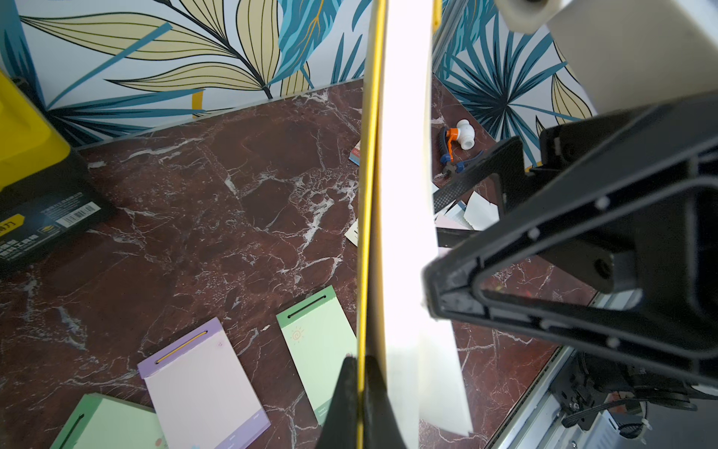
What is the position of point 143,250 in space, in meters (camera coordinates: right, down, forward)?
(-0.322, 0.038, 0.375)

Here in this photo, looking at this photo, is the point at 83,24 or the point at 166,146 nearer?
the point at 83,24

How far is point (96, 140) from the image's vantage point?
44.7 centimetres

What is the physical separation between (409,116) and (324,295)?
13.59 inches

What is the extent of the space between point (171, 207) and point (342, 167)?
0.309 m

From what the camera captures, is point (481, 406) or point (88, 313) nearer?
point (88, 313)

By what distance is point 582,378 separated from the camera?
0.427 m

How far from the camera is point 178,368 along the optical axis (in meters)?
0.307

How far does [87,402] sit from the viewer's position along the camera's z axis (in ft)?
0.920

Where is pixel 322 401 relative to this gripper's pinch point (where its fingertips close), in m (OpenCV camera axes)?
(-0.047, 0.170, 0.237)

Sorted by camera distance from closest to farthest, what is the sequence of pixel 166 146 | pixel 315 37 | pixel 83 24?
1. pixel 83 24
2. pixel 166 146
3. pixel 315 37

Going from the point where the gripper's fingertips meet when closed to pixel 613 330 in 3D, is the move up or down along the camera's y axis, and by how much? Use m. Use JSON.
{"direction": "up", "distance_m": 0.022}

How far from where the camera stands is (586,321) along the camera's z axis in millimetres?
72

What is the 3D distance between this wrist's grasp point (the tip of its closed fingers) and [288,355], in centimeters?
30.9

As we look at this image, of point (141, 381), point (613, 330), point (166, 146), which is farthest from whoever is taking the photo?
point (166, 146)

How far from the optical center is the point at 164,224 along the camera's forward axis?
398mm

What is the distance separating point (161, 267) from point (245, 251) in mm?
116

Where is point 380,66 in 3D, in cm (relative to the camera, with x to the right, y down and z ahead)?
(0.7, -4.4, 7.5)

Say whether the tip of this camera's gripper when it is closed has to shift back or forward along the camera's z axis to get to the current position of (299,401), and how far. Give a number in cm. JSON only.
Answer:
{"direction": "forward", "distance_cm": 24.4}

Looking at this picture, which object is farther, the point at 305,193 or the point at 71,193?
the point at 305,193

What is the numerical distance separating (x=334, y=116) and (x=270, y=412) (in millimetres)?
534

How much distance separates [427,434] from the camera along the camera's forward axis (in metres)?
0.356

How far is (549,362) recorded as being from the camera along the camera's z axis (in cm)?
45.1

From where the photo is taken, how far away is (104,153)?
0.424 metres

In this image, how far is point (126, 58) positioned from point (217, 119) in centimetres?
14.6

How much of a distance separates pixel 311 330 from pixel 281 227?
0.171 metres

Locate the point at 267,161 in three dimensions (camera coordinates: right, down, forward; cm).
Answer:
(-17.8, -11.4, 49.2)
